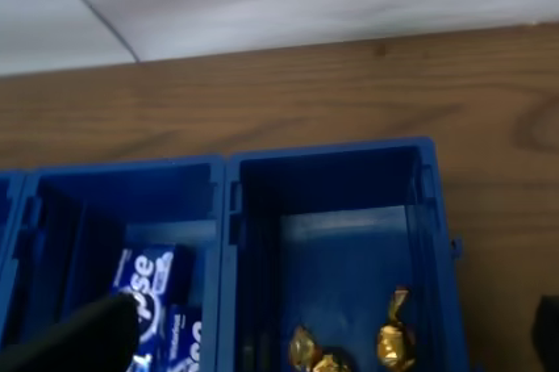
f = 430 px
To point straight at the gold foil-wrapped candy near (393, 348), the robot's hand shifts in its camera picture down.
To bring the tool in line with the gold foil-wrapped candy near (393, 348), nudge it right.
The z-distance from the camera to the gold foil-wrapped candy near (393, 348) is 0.23 m.
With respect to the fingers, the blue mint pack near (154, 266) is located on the left.
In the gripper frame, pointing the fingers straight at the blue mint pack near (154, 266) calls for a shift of 0.11 m left and 0.09 m down.
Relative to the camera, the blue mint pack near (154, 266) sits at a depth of 0.24 m.
